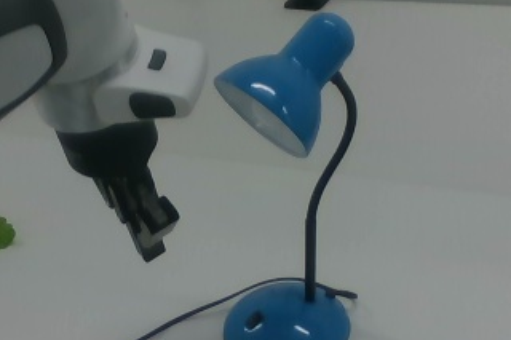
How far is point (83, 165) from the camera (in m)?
0.733
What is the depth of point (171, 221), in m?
0.761
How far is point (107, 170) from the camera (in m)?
0.732
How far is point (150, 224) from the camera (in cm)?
74.7
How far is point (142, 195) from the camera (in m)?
0.754
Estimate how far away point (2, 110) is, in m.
0.610
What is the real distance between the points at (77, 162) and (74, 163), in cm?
0.6
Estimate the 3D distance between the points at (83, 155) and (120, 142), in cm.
3.0
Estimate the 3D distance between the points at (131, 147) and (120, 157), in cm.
1.1
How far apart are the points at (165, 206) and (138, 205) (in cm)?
2.7
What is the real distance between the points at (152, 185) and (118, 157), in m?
0.042
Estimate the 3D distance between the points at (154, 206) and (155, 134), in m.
0.056
